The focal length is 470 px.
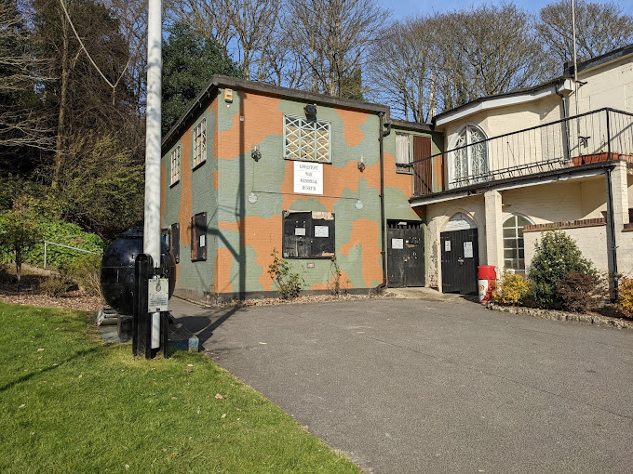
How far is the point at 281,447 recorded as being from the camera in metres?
3.30

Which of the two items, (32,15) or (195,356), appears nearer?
(195,356)

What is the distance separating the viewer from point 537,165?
13.1 meters

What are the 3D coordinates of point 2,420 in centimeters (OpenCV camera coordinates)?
(-241, 141, 360)

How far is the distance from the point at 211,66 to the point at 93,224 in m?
9.54

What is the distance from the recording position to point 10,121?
19.3 m

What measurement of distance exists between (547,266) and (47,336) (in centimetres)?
945

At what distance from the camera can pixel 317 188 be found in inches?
536

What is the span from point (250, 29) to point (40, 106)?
11828 millimetres

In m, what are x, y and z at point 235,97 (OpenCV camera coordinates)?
(-2.17, -3.78, 12.64)

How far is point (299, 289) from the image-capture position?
1298 cm

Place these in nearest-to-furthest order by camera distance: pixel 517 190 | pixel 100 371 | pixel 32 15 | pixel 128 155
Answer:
1. pixel 100 371
2. pixel 517 190
3. pixel 32 15
4. pixel 128 155

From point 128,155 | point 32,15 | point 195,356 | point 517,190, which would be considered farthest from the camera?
point 128,155

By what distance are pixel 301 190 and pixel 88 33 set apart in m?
17.1

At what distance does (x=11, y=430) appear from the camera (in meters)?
3.41

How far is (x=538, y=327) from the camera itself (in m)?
8.41

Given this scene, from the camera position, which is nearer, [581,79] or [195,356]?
[195,356]

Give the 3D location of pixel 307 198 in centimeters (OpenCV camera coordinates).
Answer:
(-25, -111, 1347)

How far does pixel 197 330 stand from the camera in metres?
8.23

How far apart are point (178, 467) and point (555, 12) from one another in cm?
2833

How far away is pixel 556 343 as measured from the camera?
22.9 ft

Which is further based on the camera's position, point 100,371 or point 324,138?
point 324,138

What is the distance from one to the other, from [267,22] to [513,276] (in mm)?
21626
